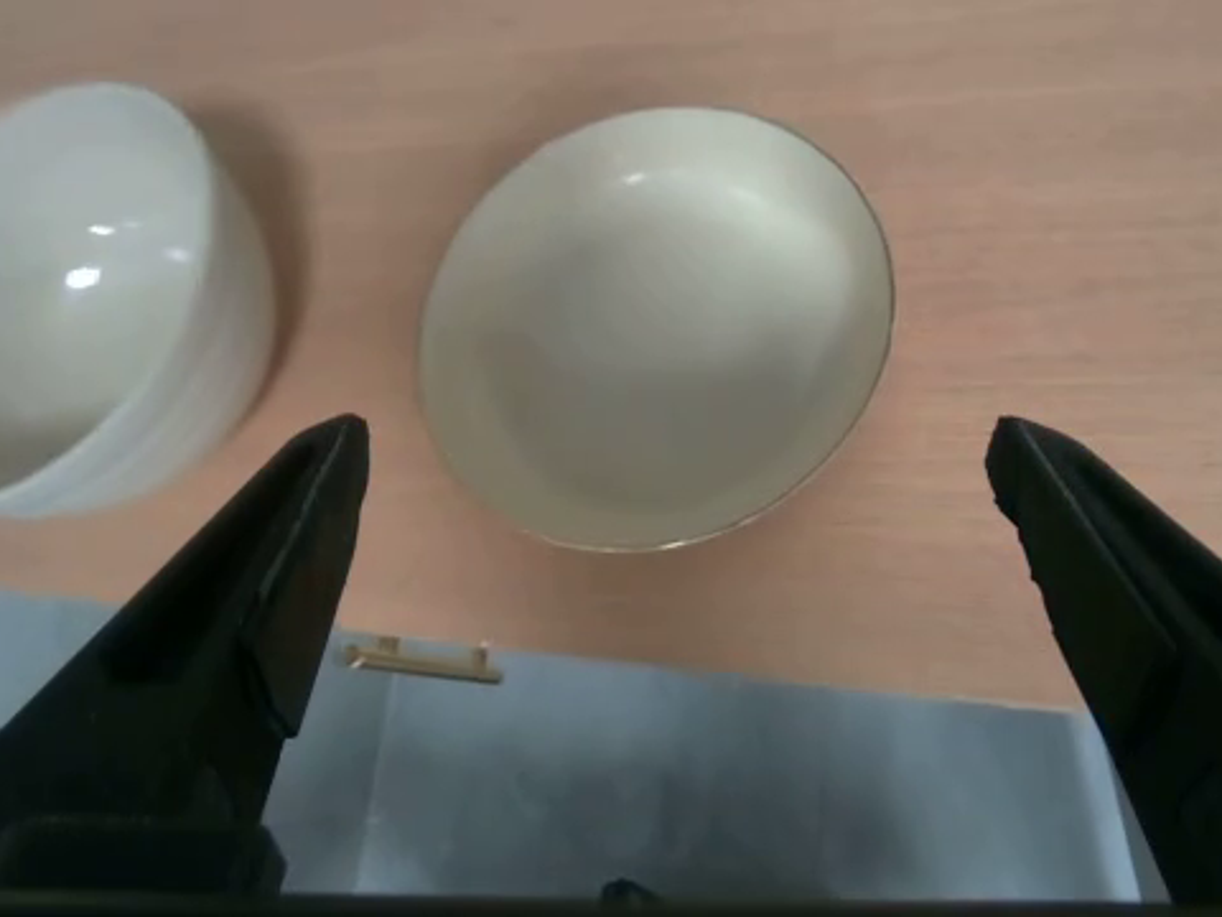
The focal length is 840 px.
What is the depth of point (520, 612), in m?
0.287
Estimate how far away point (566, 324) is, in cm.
30.2
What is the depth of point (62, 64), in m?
0.447
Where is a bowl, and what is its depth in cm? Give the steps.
Pixel: (658, 314)
Edge pixels: (423, 329), (892, 329)
Size in pixels = 892 - 423 = 469 px
Physical size ≈ 15.3 cm
Distance from the camera = focal length * physical size / size in pixels = 840 * 15.3 / 469 = 27.4 cm
